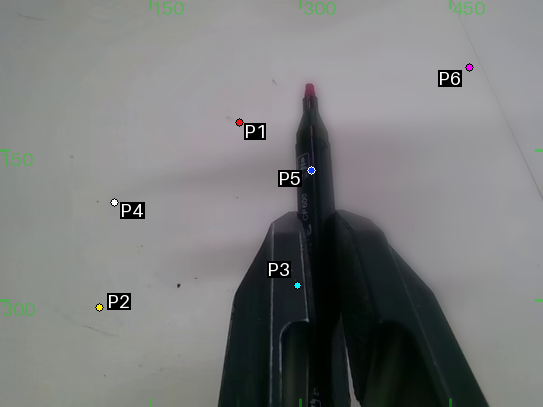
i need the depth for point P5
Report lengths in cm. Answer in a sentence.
The depth of point P5 is 9.8 centimetres.

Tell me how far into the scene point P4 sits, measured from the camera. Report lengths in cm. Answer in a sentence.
The distance between the camera and point P4 comes out to 15.9 centimetres.

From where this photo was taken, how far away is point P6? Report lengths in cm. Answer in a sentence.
Point P6 appears at a camera distance of 23.9 centimetres.

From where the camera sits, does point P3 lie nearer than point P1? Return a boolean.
true

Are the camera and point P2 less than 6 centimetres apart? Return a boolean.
false

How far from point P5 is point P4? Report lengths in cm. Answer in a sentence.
The distance of point P4 from point P5 is about 10.5 centimetres.

